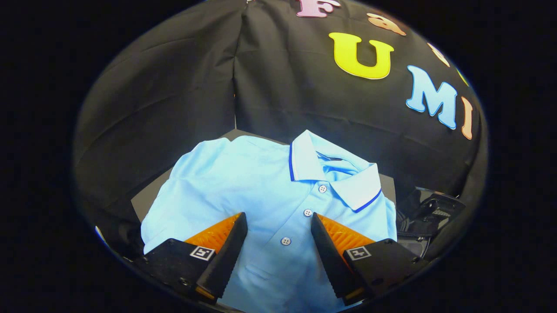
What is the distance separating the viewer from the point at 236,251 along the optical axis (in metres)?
0.090

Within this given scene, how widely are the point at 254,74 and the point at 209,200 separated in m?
0.687

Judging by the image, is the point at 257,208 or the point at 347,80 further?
the point at 347,80

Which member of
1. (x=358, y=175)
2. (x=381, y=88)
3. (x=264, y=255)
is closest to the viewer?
(x=264, y=255)

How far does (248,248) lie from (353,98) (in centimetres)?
75.5

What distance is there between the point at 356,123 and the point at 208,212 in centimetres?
75.1

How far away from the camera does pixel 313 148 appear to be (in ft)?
0.714

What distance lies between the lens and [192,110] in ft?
1.772

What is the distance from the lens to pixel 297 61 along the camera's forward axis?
1.686 ft

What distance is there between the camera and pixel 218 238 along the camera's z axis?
0.085 meters

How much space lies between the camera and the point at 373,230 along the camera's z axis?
0.370 ft

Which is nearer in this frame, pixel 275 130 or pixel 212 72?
pixel 212 72

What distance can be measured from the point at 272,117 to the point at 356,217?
0.693 meters

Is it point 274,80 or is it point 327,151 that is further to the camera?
point 274,80

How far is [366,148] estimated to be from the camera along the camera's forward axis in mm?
695

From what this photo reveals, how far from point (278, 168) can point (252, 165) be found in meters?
0.040

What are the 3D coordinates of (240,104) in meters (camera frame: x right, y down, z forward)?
(-0.215, -0.343, 0.659)

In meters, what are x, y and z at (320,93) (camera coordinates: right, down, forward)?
(0.187, -0.393, 0.607)

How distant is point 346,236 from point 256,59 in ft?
2.579

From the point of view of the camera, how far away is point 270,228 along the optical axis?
0.411ft

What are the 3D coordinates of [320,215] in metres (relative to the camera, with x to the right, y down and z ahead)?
(0.037, 0.060, 0.128)

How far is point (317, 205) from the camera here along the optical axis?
145mm

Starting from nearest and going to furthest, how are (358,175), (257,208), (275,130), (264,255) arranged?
(264,255) < (257,208) < (358,175) < (275,130)
